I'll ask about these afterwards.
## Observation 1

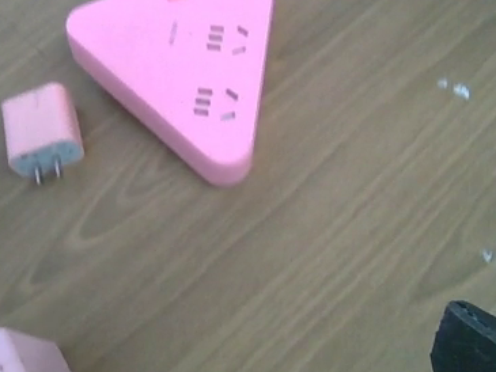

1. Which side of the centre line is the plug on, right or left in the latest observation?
left
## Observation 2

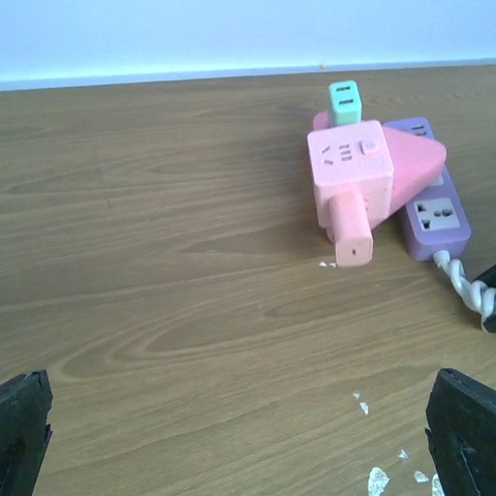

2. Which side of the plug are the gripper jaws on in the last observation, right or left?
left
